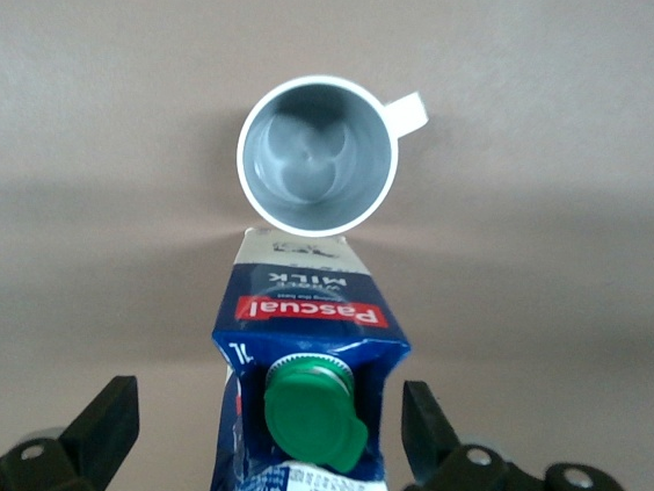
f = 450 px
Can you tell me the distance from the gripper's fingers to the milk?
Approximately 2.9 centimetres
